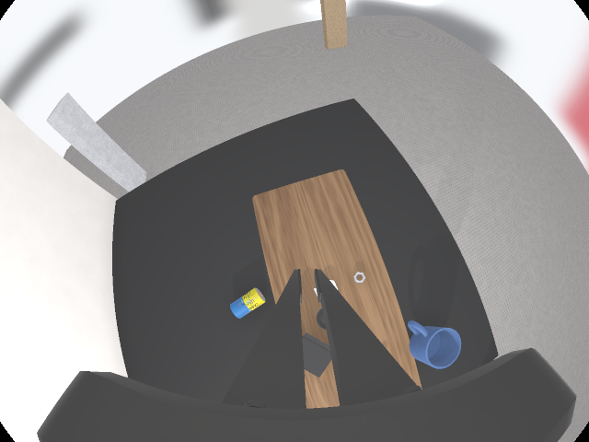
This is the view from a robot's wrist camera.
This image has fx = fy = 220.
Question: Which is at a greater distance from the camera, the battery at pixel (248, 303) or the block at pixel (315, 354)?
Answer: battery

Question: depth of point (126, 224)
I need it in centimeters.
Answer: 53.9

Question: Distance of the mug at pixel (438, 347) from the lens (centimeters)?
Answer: 31.0

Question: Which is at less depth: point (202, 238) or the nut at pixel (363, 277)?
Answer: nut at pixel (363, 277)

